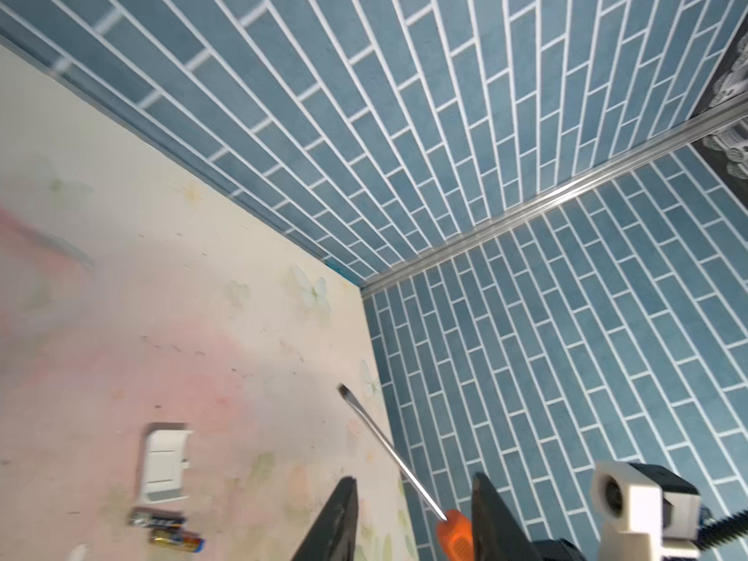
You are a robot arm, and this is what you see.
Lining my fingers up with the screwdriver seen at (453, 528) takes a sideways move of 2.6 centimetres to the right.
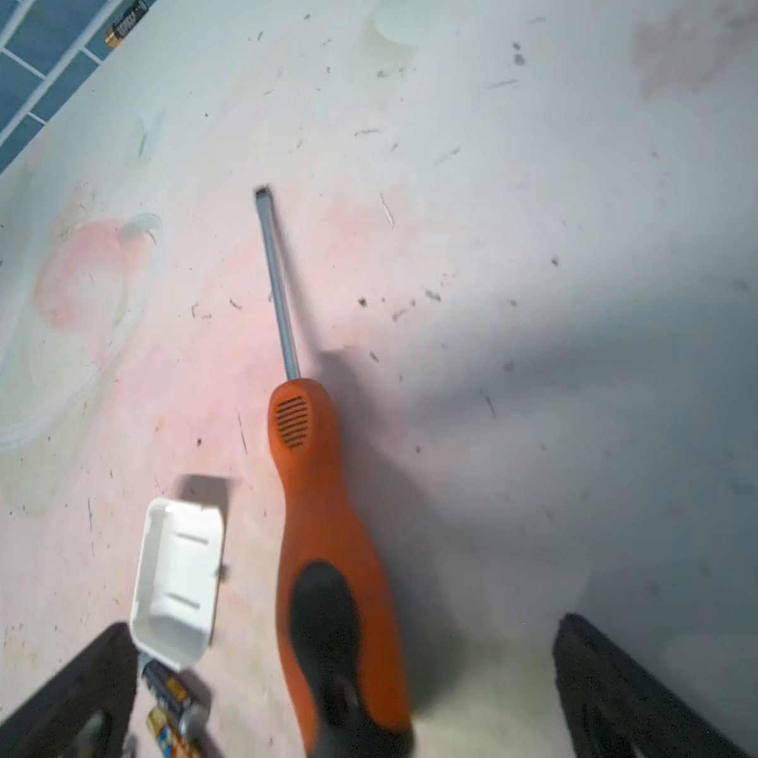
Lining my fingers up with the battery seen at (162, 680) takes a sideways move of 6.9 centimetres to the left.
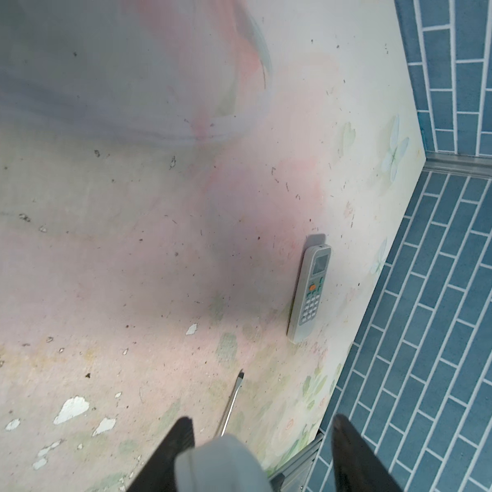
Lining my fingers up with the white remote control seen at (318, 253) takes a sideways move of 8.0 centimetres to the right.
